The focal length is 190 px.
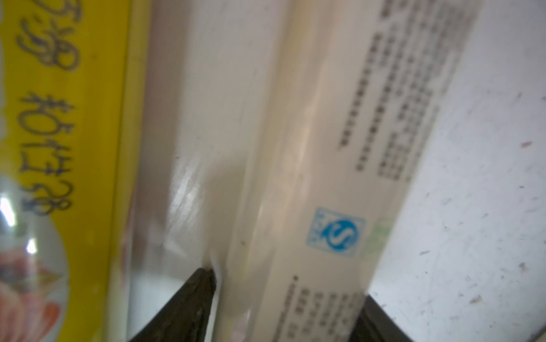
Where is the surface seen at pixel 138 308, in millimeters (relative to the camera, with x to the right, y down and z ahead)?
(-67, 65, 95)

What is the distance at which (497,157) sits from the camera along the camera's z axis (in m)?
0.09

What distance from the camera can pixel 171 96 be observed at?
0.07 metres

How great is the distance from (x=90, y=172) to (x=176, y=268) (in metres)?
0.06

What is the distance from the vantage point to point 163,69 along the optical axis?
7.0 cm

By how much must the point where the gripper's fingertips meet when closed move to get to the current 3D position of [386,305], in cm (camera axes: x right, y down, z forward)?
(6.7, 2.5, 1.7)

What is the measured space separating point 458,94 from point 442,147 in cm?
2.2

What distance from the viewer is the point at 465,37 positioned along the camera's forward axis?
78 mm

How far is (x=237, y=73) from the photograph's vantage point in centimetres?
7.3

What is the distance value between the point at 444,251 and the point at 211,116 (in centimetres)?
13.9

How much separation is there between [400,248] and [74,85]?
0.14 metres

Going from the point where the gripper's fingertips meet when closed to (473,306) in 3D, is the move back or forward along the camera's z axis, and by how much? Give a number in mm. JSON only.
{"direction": "forward", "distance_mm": 24}

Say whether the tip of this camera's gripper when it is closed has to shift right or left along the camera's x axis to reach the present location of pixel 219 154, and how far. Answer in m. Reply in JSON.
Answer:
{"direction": "left", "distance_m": 0.022}

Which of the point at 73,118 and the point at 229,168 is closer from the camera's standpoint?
the point at 73,118

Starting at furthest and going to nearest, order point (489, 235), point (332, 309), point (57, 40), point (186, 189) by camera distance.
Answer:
point (489, 235) > point (186, 189) > point (332, 309) > point (57, 40)

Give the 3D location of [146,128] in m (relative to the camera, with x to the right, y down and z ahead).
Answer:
(-0.049, -0.015, 0.075)

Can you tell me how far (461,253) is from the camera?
0.11 meters

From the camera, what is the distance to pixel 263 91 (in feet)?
0.25

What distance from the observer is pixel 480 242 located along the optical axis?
0.349 ft

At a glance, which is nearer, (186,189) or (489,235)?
(186,189)

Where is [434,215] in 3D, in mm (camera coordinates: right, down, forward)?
(85, 22, 100)

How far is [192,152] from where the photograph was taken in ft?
0.26

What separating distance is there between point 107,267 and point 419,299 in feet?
0.51

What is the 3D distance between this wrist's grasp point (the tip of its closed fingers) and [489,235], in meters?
0.12

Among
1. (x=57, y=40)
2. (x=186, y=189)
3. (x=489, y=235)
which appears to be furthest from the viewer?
(x=489, y=235)

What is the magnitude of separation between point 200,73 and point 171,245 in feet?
0.24

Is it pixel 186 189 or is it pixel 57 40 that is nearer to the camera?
pixel 57 40
